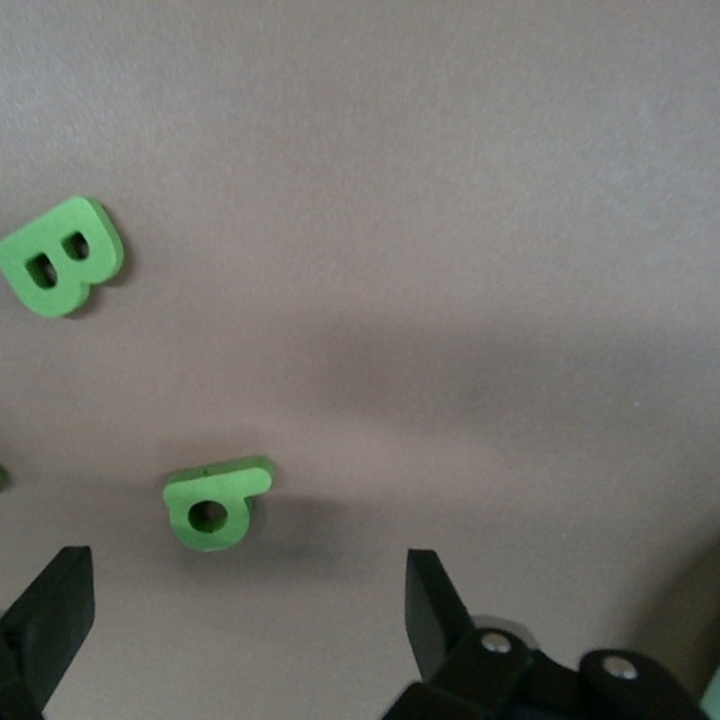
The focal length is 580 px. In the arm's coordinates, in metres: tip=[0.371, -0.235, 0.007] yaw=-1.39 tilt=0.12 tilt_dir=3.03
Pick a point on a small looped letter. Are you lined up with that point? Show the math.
Small looped letter: pixel (216, 503)
Where the gripper would land: (254, 552)
Offset right in the picture ≈ -0.011 m
Offset up in the picture ≈ 0.017 m
Picture right, in the arm's axes = (cos(yaw), sin(yaw)) = (cos(-1.39), sin(-1.39)) = (0.180, -0.984)
Picture up, in the arm's axes = (-sin(yaw), cos(yaw)) = (0.984, 0.180)
Move = offset right · picture right + offset up · picture up = -0.011 · (0.180, -0.984) + 0.017 · (0.984, 0.180) = (0.015, 0.014) m
Target = tip + move = (0.371, -0.235) + (0.015, 0.014) = (0.386, -0.221) m
Distance to move = √(0.015² + 0.014²) = 0.021 m
Lined up (within 0.02 m)? 0.021 ≥ 0.02, so no
